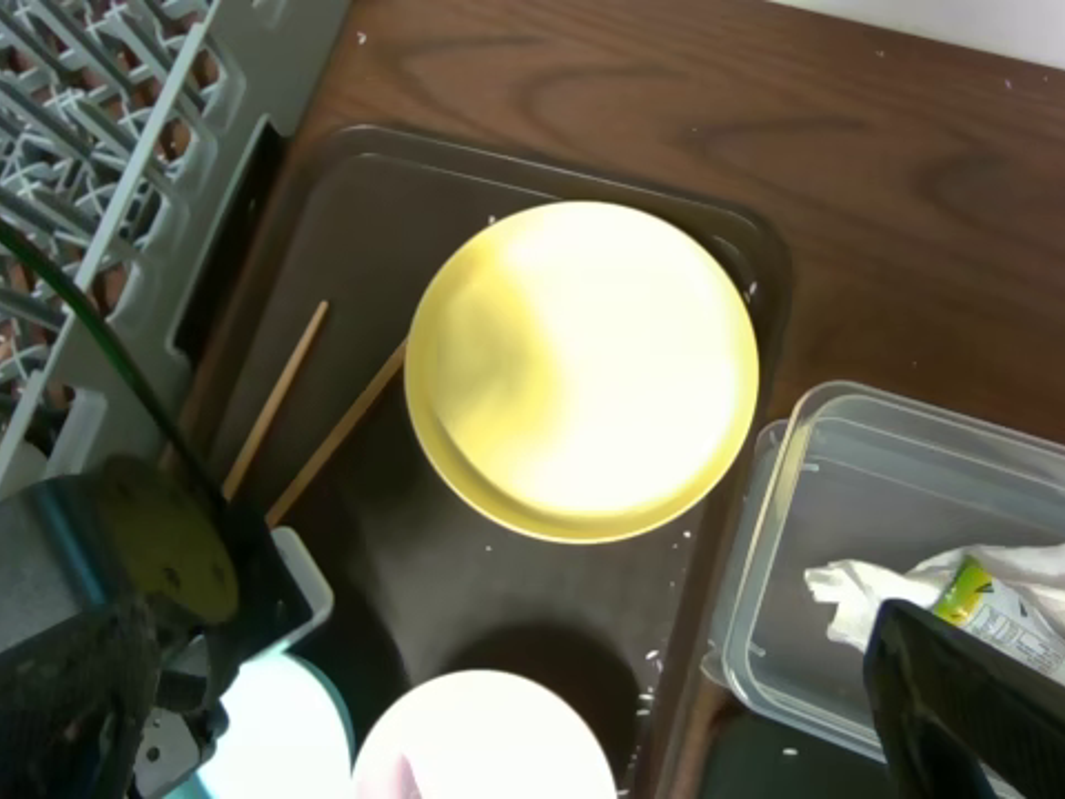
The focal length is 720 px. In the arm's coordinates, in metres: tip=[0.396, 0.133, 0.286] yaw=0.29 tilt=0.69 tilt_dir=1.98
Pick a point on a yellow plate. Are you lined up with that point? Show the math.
Yellow plate: pixel (584, 356)
Where the gripper would land if lowered straight down: (559, 602)
Gap right in the image ~ 0.015 m
Gap up in the image ~ 0.131 m
Image right, in the arm's axes = (cos(yaw), sin(yaw)) = (cos(0.29), sin(0.29)) = (0.958, 0.286)
Image up, in the arm's axes = (-sin(yaw), cos(yaw)) = (-0.286, 0.958)
Move = gap right * image right + gap up * image up = 0.015 * (0.958, 0.286) + 0.131 * (-0.286, 0.958) = (-0.023, 0.130) m
Target = tip + move = (0.396, 0.133) + (-0.023, 0.130) = (0.373, 0.263) m
Distance to move = sqrt((-0.023)**2 + 0.130**2) = 0.132 m
Lined up (within 0.02 m)? 0.132 >= 0.02, so no
